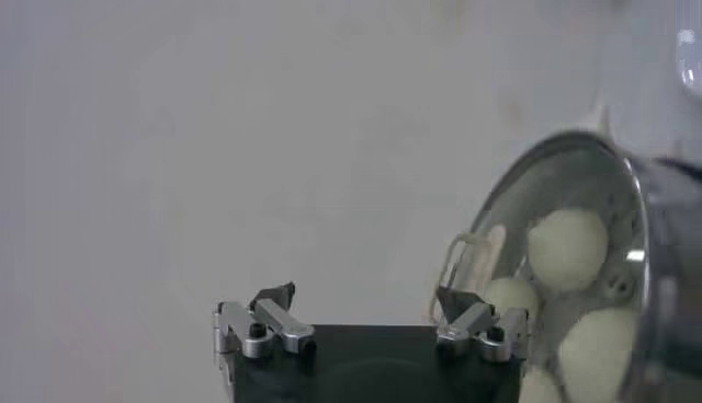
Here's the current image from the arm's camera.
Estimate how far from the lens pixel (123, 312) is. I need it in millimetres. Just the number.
606

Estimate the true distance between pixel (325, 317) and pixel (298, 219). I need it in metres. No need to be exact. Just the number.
0.17

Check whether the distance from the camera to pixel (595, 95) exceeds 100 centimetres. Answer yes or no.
No.

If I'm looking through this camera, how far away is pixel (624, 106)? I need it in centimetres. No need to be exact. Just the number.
58

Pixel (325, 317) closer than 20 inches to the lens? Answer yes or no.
No.

